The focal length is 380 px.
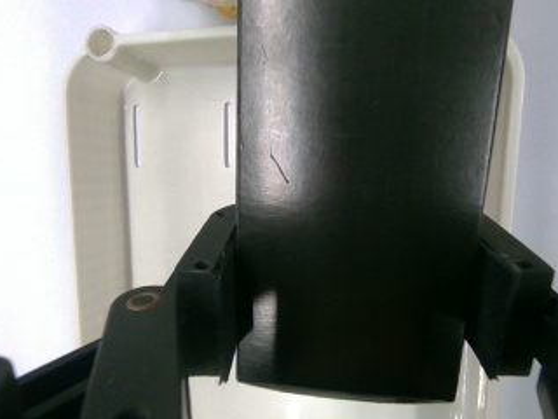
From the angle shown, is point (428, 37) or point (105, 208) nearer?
point (428, 37)

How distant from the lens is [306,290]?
0.081 metres

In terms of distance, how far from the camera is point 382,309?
0.078 m

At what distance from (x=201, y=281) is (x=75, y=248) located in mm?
153

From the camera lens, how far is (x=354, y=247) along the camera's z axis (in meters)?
0.078

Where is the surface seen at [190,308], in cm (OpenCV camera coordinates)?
(-1.6, 1.9, 7.2)

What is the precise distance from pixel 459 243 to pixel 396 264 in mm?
13

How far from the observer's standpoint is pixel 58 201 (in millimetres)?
239

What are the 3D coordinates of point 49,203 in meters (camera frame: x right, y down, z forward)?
(-0.141, -0.004, 0.241)

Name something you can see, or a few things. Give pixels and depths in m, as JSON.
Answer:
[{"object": "white tray", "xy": [98, 201], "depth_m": 0.208}]

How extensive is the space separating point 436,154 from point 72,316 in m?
0.250

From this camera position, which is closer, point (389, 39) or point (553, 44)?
point (389, 39)

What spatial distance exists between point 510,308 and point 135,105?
0.210 meters

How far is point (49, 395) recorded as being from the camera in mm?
63

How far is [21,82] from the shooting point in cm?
23.6

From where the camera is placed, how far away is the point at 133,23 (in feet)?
0.707

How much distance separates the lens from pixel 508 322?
68mm

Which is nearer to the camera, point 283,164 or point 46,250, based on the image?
point 283,164
